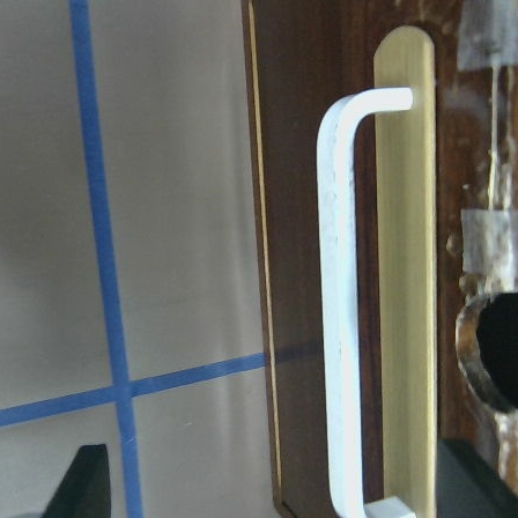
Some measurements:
For the fingers to point right at the white handle seen at column 346, row 317, the wrist-cam view says move up.
Relative to the jaws, the side-to-side position of the white handle seen at column 346, row 317 is 2.9 cm right.
